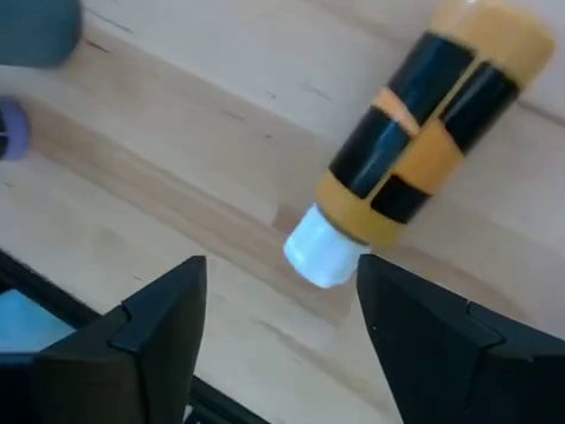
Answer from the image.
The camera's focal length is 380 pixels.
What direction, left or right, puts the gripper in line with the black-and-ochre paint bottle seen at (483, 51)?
right
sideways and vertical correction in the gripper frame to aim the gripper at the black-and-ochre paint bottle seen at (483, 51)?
right by 0.050 m and up by 0.059 m
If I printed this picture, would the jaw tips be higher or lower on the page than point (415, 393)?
higher
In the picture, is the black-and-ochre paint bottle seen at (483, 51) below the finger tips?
no
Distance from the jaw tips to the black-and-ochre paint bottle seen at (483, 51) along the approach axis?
~0.014 m
